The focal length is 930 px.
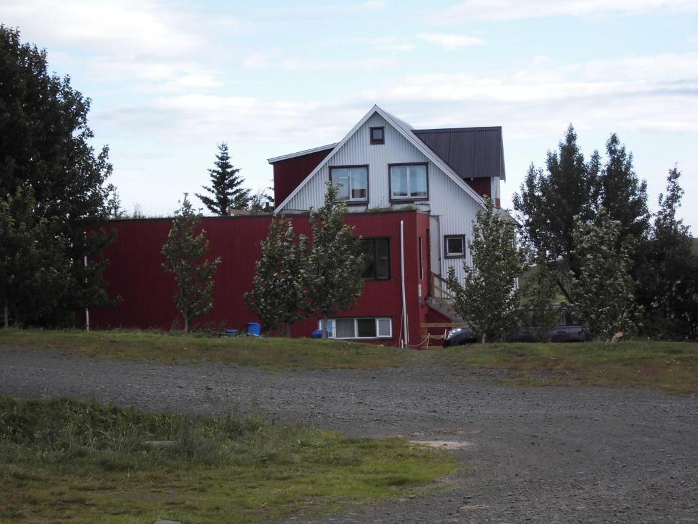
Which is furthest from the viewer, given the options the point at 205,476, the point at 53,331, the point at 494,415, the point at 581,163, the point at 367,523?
the point at 581,163

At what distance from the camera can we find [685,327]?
38.0m

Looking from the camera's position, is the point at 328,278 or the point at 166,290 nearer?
the point at 328,278

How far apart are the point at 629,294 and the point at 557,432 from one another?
13.0 m

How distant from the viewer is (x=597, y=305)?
79.6ft

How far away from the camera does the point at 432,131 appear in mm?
46812

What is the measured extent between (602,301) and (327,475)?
53.2 ft

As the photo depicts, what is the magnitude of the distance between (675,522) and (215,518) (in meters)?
3.63

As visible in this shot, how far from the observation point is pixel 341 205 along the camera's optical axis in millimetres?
25859

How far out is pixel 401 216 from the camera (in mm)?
32094

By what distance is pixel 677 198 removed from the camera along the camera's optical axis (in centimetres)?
4016

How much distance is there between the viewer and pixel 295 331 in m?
31.7

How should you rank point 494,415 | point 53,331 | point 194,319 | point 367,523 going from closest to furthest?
point 367,523, point 494,415, point 53,331, point 194,319

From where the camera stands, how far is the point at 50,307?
83.0 feet

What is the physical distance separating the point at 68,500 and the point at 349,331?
2496 cm

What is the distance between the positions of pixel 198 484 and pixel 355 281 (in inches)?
663

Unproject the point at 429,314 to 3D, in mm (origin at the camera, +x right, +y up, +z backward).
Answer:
(3018, -1991, -35094)

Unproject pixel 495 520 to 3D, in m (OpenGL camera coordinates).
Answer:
(1.16, -2.04, -7.36)

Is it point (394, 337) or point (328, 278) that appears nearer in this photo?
point (328, 278)

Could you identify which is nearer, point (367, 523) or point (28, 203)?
point (367, 523)

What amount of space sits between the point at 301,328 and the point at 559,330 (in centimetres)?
858

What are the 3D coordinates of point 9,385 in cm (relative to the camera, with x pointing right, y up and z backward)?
(-559, -203, -1535)

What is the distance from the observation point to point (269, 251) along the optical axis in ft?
84.3
